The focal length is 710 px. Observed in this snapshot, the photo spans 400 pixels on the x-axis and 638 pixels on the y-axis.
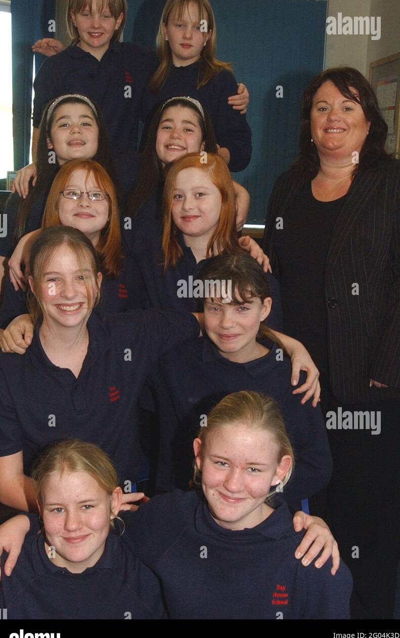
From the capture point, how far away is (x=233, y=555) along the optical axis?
158 cm

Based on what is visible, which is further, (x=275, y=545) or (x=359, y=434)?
(x=359, y=434)

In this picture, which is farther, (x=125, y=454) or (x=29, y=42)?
(x=29, y=42)

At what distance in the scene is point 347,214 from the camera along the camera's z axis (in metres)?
2.11

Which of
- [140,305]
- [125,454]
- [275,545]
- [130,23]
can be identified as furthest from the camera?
[130,23]

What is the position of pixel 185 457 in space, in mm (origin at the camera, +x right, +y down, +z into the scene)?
(-41, 391, 2021)

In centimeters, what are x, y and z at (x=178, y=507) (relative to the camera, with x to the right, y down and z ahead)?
(-5, 44, 168)

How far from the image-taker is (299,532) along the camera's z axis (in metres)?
1.61

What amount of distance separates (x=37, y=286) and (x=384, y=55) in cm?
459

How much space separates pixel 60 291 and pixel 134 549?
2.20 feet

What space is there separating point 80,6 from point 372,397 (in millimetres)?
1758

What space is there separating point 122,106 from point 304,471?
1.65 meters

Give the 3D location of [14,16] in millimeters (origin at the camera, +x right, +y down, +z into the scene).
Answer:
(-1530, -2496, 5895)

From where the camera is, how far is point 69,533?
1.59 m

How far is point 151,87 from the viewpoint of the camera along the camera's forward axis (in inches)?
110

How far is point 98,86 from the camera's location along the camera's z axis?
277 cm

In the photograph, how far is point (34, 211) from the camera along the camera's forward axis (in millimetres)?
2438

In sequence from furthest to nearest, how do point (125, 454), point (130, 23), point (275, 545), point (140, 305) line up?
point (130, 23) → point (140, 305) → point (125, 454) → point (275, 545)

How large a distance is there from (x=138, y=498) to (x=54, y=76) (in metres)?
1.77

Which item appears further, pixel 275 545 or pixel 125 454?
pixel 125 454

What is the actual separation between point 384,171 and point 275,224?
39cm

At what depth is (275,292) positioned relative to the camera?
2197 mm

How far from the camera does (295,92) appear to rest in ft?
19.3
